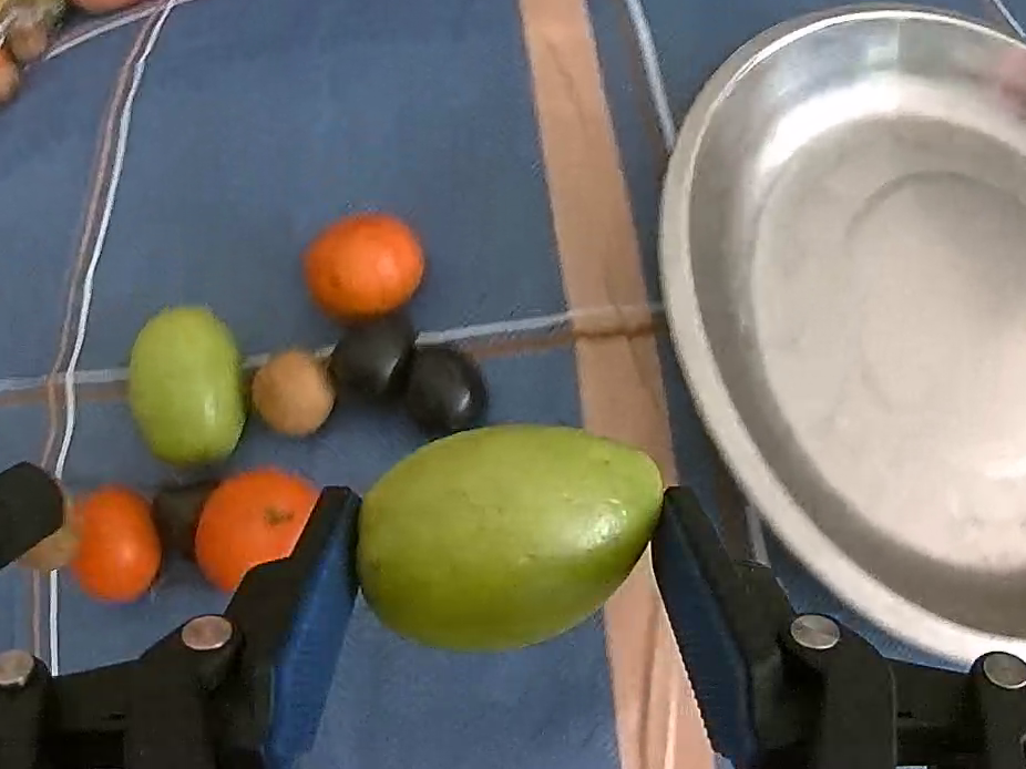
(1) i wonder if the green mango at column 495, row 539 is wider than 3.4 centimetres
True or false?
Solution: True
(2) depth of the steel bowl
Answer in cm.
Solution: 19.3
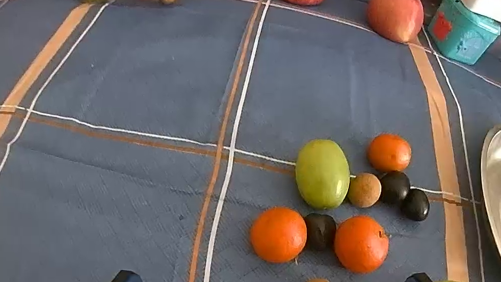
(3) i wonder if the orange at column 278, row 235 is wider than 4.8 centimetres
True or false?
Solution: False
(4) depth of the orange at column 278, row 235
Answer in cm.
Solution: 18.9
